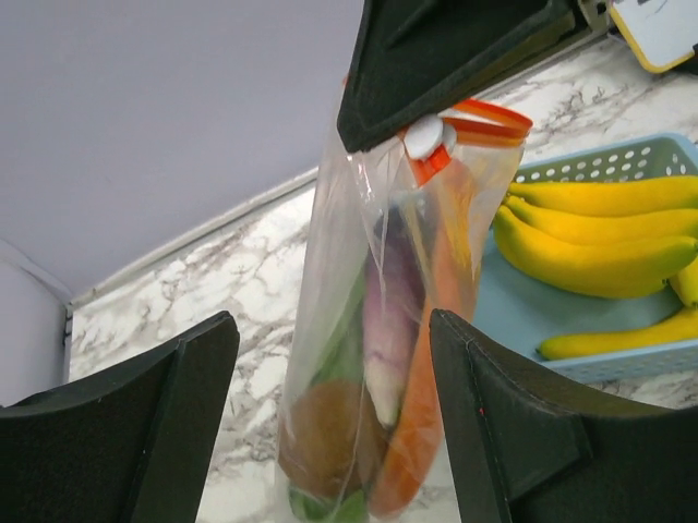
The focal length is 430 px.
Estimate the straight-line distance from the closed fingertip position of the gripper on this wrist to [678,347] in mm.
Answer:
283

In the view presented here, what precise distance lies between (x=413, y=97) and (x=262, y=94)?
47.3cm

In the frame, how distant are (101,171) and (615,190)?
0.59 m

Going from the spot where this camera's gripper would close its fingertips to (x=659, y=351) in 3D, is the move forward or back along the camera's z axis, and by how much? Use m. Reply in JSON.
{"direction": "forward", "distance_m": 0.152}

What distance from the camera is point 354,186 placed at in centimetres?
16.6

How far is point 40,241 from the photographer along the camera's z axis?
587 mm

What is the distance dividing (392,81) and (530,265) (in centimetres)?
31.5

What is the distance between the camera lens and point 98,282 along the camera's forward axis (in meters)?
0.66

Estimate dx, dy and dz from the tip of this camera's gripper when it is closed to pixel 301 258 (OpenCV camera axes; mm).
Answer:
(-60, -30, 409)

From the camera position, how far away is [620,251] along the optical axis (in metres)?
0.33

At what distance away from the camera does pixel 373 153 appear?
0.16 m

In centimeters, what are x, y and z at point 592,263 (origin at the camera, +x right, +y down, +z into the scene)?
(19.8, -0.3, 35.1)

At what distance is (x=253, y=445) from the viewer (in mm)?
434

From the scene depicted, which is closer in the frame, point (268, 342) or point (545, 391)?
point (545, 391)

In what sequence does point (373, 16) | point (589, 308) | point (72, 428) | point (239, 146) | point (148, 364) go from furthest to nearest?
point (239, 146) → point (589, 308) → point (373, 16) → point (148, 364) → point (72, 428)

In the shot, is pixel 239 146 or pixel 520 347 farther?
pixel 239 146

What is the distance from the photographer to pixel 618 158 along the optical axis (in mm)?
420

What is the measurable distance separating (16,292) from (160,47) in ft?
1.28

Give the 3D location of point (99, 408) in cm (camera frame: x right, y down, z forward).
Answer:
(-4.2, 2.3, 7.1)

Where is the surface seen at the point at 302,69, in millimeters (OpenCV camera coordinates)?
(-65, -254, 546)

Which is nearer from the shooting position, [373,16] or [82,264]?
[373,16]

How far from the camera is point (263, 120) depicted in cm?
57.7

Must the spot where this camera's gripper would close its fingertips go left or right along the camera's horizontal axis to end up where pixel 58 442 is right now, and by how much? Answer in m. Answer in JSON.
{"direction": "left", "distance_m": 0.035}

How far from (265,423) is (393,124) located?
38.5 cm

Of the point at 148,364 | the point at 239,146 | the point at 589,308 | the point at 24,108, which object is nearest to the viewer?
the point at 148,364

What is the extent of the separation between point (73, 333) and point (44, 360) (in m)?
0.05

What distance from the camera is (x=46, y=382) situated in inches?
22.31
